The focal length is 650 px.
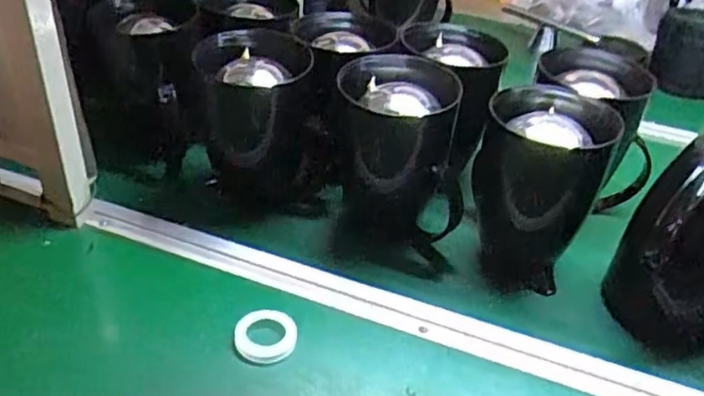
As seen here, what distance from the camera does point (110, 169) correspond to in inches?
33.61

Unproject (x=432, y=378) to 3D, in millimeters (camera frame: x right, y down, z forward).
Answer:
(76, 169, 607)

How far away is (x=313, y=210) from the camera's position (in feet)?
2.751

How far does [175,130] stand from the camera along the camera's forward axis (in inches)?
32.14

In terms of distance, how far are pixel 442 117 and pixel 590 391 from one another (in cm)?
30.2

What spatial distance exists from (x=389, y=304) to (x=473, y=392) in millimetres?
123

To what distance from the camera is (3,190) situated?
31.04 inches

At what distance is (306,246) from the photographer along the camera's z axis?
2.822ft

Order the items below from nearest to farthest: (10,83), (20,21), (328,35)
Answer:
(20,21)
(10,83)
(328,35)

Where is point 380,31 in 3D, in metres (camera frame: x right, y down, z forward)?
(0.039, -0.233, 0.906)

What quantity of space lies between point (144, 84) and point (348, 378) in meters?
0.456

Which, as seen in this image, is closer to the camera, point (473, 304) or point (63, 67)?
point (63, 67)

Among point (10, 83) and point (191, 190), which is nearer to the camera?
point (10, 83)

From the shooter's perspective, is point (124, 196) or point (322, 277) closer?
point (322, 277)

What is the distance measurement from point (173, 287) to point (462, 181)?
0.340 meters

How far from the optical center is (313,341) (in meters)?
0.629

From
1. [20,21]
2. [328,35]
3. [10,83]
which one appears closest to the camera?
[20,21]

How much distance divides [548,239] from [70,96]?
0.520 m

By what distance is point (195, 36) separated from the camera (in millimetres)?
772

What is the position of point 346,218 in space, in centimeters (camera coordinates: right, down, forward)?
(-0.7, 2.6, 83.0)

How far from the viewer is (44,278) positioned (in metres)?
0.684

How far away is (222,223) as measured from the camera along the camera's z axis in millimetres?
862

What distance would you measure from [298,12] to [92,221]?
1.207ft
